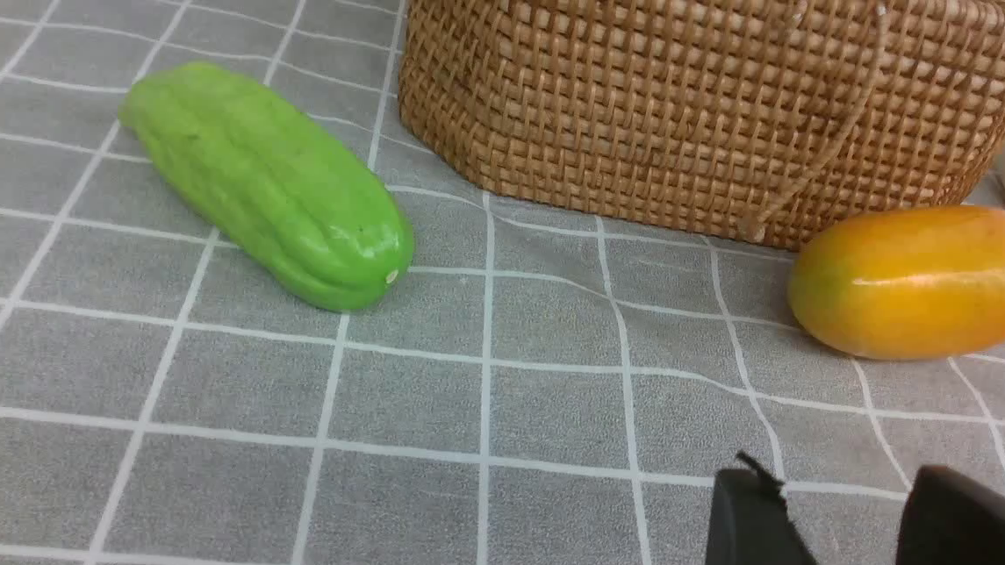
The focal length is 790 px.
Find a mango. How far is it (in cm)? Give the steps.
Location: (922, 282)
Edges: (916, 209), (929, 357)
Size in pixels = √((929 - 916)² + (357 - 209)²) = 149 px
Actual size ≈ 5.5 cm
Distance = focal length · actual size / size in pixels = 790 · 5.5 / 149 = 29.2 cm
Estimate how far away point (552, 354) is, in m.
0.282
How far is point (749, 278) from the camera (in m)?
0.344
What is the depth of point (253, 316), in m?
0.259
